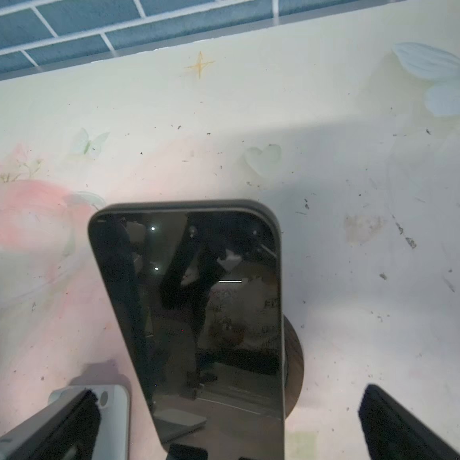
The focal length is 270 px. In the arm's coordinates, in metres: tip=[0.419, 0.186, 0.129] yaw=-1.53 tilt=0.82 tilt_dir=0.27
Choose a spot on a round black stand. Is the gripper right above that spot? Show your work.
Round black stand: at (293, 361)
Going straight down, the gripper lands at: (234, 391)
Offset right in the image: about 0.026 m
Offset up in the image: about 0.007 m
Image right, in the arm's axes = (cos(yaw), sin(yaw)) = (cos(-1.53), sin(-1.53)) = (0.041, -0.999)
Image up, in the arm's axes = (-sin(yaw), cos(yaw)) = (0.999, 0.041)
Move = offset right * image right + offset up * image up = 0.026 * (0.041, -0.999) + 0.007 * (0.999, 0.041) = (0.008, -0.026) m
Goal = tip + move = (0.419, 0.186) + (0.008, -0.026) = (0.427, 0.160) m
Distance to move = sqrt(0.008^2 + (-0.026)^2) = 0.027 m
Lined up (within 0.02 m)? 0.027 >= 0.02, so no
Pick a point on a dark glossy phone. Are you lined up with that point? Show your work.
Dark glossy phone: at (200, 313)
Going straight down, the gripper lands at: (234, 391)
Offset right in the image: about -0.008 m
Offset up in the image: about 0.027 m
Image right, in the arm's axes = (cos(yaw), sin(yaw)) = (cos(-1.53), sin(-1.53)) = (0.041, -0.999)
Image up, in the arm's axes = (-sin(yaw), cos(yaw)) = (0.999, 0.041)
Move = offset right * image right + offset up * image up = -0.008 * (0.041, -0.999) + 0.027 * (0.999, 0.041) = (0.027, 0.009) m
Goal = tip + move = (0.419, 0.186) + (0.027, 0.009) = (0.446, 0.195) m
Distance to move = sqrt(0.027^2 + 0.009^2) = 0.028 m
Lined up (within 0.02 m)? 0.028 >= 0.02, so no
